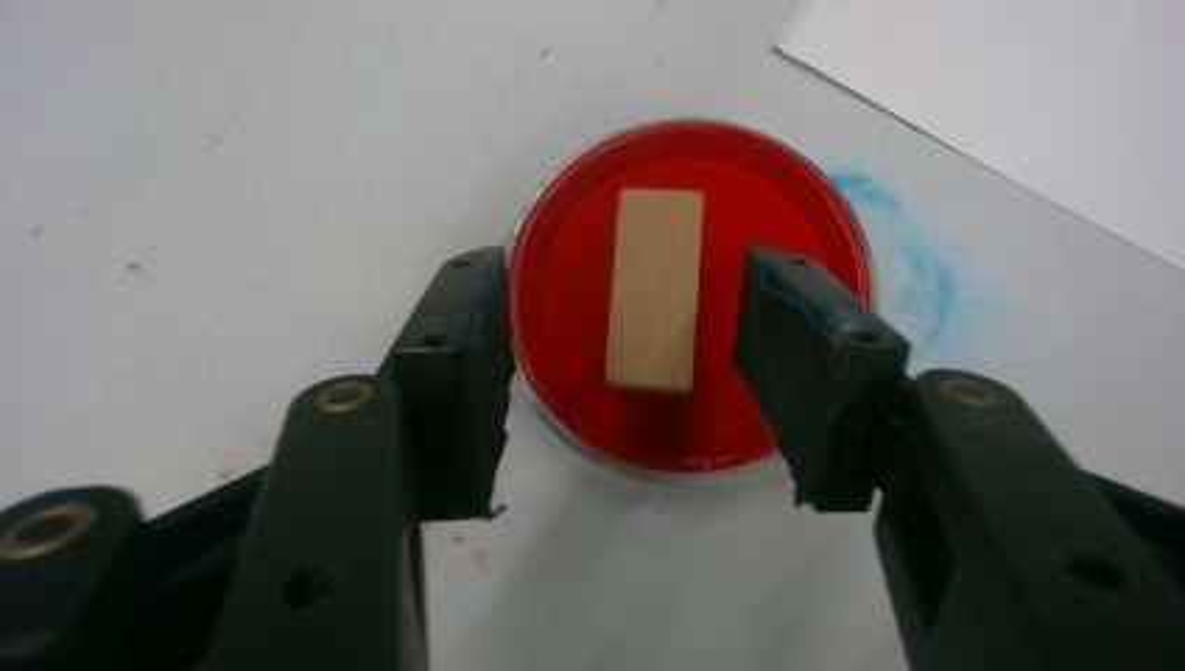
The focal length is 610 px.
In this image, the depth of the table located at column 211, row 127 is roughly 163 millimeters.
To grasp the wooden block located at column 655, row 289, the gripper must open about 14 millimeters.
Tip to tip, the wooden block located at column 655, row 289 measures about 35 millimeters.
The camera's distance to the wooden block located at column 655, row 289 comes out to 104 millimeters.
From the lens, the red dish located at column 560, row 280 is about 131 millimeters away.
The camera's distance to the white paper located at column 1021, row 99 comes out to 141 millimeters.
